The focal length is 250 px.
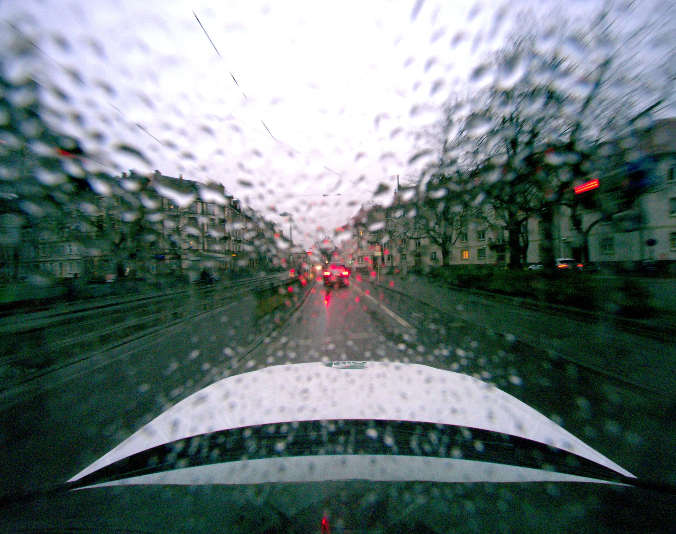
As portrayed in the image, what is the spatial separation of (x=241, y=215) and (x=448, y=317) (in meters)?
66.3

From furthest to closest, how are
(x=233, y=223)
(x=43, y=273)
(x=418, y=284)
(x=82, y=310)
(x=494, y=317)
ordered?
(x=233, y=223) → (x=418, y=284) → (x=494, y=317) → (x=43, y=273) → (x=82, y=310)

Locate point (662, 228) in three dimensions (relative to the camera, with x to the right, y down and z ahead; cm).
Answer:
(2877, -327, 2277)

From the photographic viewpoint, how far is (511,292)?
9.56 metres

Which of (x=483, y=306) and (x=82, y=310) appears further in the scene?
(x=483, y=306)

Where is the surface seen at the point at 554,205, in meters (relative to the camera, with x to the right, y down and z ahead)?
(8.44, -2.37, 10.10)

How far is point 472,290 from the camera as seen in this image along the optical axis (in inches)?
449

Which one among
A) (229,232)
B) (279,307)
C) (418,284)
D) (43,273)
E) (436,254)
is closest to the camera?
(43,273)

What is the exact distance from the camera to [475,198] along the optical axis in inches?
424

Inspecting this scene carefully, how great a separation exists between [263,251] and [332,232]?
166 feet

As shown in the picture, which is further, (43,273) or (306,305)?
(306,305)

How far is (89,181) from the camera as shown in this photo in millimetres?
2431

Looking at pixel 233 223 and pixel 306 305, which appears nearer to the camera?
pixel 306 305

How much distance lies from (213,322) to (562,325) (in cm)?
850

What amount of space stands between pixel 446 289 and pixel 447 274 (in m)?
2.27

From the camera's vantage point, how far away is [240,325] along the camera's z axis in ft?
20.3

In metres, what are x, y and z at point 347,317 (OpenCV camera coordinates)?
(0.14, 1.53, 7.53)

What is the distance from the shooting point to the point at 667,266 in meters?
22.7

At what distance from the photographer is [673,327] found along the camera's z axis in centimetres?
488

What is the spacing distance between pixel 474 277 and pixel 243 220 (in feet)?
213

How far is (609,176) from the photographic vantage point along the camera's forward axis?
447 cm

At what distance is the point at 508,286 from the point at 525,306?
250cm

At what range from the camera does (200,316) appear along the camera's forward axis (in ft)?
23.6
